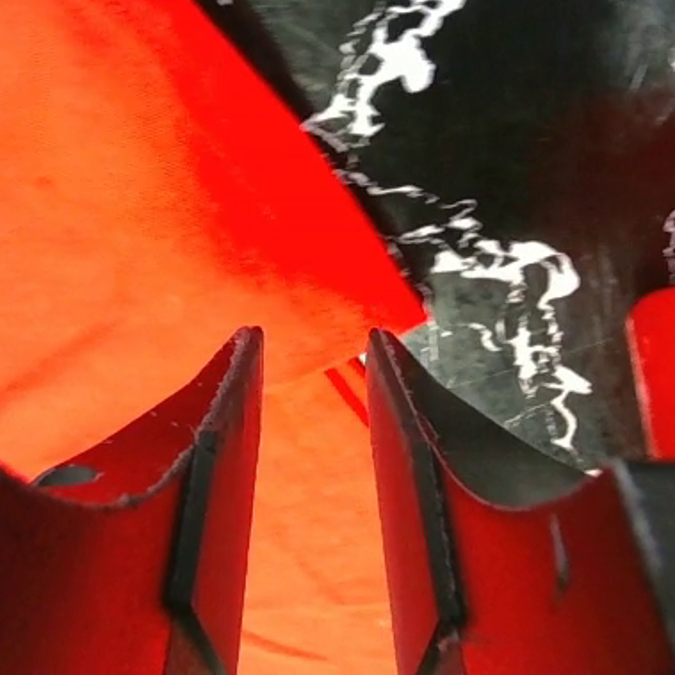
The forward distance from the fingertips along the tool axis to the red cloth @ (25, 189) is 3.7 centimeters.
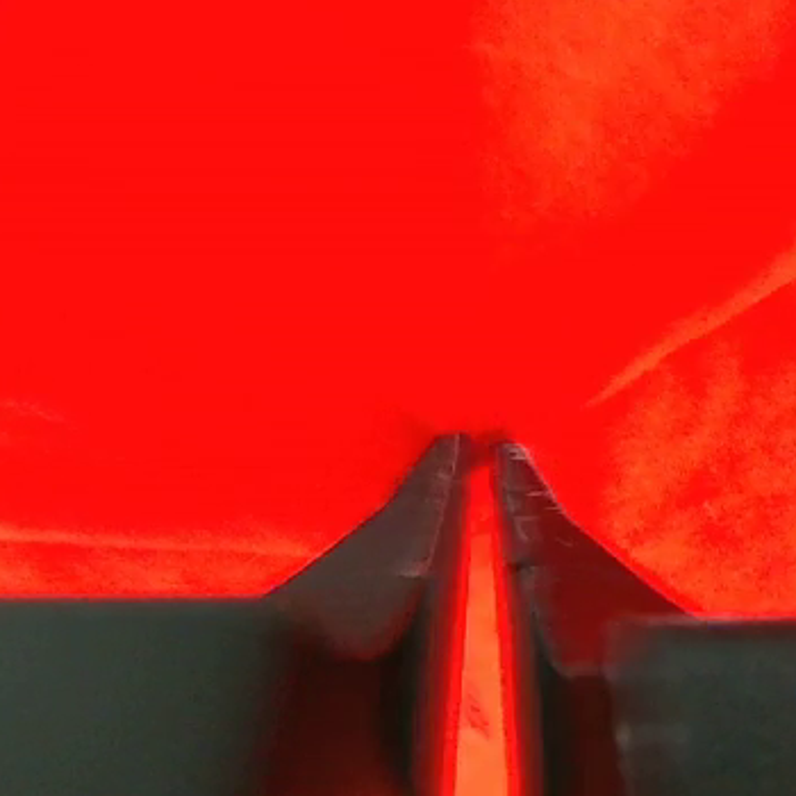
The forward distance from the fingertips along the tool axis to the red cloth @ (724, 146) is 3.0 centimeters.
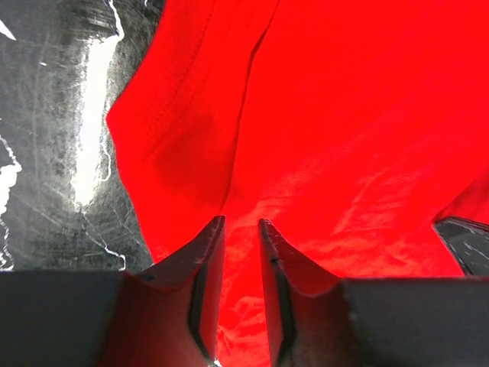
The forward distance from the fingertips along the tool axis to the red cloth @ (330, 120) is 4.3 centimeters.
